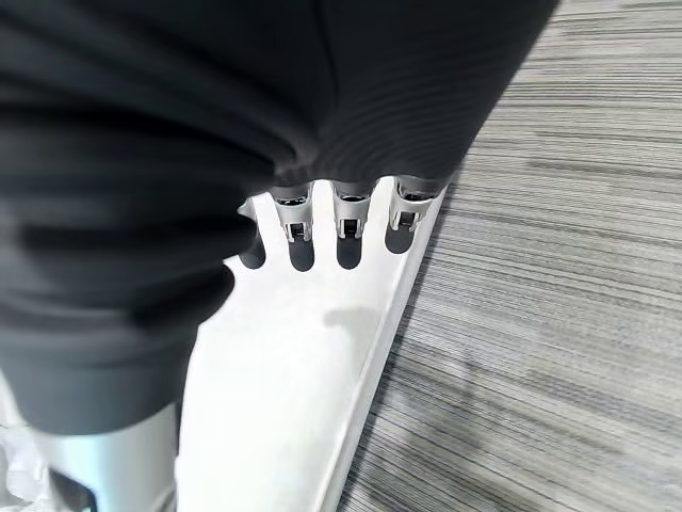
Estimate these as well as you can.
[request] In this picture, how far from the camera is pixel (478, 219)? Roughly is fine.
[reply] 0.63 meters
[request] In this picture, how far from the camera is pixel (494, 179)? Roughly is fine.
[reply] 0.63 meters
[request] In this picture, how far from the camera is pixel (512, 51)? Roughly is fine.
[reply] 0.06 meters
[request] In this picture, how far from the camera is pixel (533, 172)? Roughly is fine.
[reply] 0.61 meters
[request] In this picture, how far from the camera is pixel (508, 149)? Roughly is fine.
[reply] 0.63 meters
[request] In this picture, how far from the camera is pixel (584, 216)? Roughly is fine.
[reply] 0.56 meters
